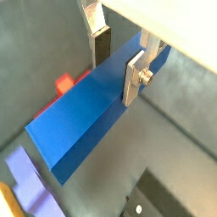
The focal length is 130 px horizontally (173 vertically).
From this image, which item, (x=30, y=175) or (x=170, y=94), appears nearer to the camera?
(x=30, y=175)

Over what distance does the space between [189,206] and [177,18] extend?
320 mm

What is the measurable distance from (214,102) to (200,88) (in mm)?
38

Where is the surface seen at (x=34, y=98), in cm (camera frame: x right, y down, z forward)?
(-18.9, -2.1, 34.8)

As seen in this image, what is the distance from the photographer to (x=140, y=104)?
0.390 m

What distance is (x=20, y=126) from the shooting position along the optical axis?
33.1 centimetres

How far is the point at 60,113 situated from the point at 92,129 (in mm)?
33

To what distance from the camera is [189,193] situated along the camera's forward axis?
0.289 m

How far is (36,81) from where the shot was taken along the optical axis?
344mm

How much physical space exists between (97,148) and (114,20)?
10.23 inches

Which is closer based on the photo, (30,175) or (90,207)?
(30,175)

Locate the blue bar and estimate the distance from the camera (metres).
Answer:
(93,106), 0.132 metres

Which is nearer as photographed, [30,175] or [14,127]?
[30,175]

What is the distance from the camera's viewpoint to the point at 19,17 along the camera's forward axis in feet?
0.979

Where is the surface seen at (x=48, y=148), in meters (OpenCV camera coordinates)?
(-0.048, 0.024, 0.111)

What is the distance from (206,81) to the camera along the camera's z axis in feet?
1.063

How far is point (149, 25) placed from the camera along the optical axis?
0.069m

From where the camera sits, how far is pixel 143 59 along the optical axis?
0.122m
